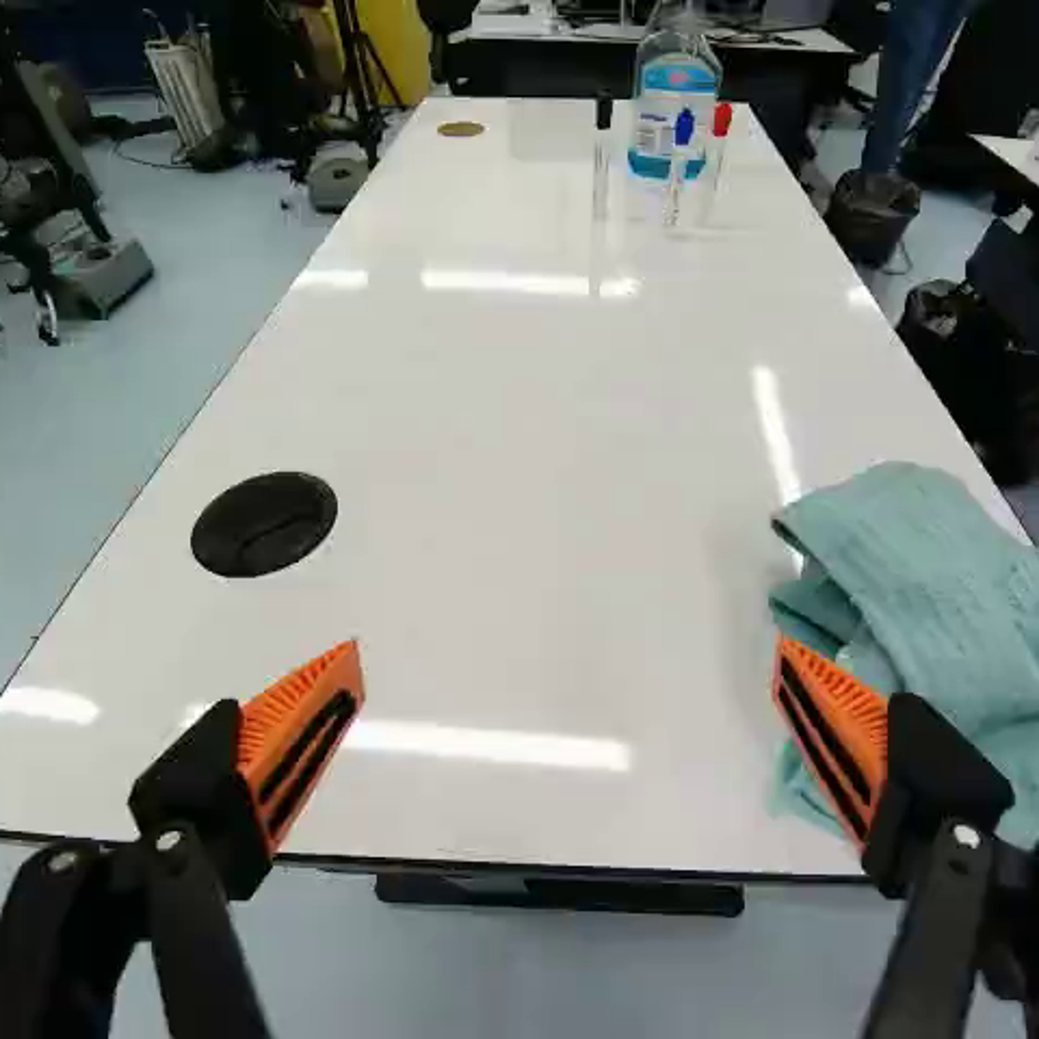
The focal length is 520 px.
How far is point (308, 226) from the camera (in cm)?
236.1
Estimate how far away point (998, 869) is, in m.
0.101
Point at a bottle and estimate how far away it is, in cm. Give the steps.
Position in the image: (678, 76)
Endpoints: (634, 86), (718, 93)
Apparent size = sqrt((718 - 634)**2 + (93 - 86)**2) = 84 px
Physical size ~ 9.1 cm
Depth = focal length * physical size / apparent size = 520 * 9.1 / 84 = 56.3 cm
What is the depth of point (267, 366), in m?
0.446
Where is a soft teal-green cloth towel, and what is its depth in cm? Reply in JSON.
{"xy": [1029, 648], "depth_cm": 21.5}
